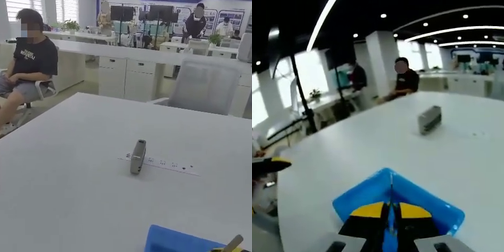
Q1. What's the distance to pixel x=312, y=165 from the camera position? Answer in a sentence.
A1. Measured from the camera, pixel x=312, y=165 is 0.41 meters away.

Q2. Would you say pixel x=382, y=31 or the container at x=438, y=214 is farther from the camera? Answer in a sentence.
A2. From the camera's viewpoint, the farther of pixel x=382, y=31 and the container at x=438, y=214 is pixel x=382, y=31.

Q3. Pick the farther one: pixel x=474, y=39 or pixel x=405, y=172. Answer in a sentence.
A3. In terms of distance to the camera, between pixel x=474, y=39 and pixel x=405, y=172 the larger belongs to pixel x=474, y=39.

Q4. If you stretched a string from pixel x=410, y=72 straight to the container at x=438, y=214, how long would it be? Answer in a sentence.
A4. A string stretched from pixel x=410, y=72 to the container at x=438, y=214 would measure 2.20 meters.

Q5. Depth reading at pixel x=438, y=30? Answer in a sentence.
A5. The camera is separated from pixel x=438, y=30 by 3.59 meters.

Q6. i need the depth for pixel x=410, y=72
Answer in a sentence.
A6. The camera's distance to pixel x=410, y=72 comes out to 2.06 meters.

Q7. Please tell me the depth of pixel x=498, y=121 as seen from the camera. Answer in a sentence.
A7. Measured from the camera, pixel x=498, y=121 is 0.39 meters away.

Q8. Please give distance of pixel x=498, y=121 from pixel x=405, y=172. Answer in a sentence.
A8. The Euclidean distance from pixel x=498, y=121 to pixel x=405, y=172 measures 0.45 meters.

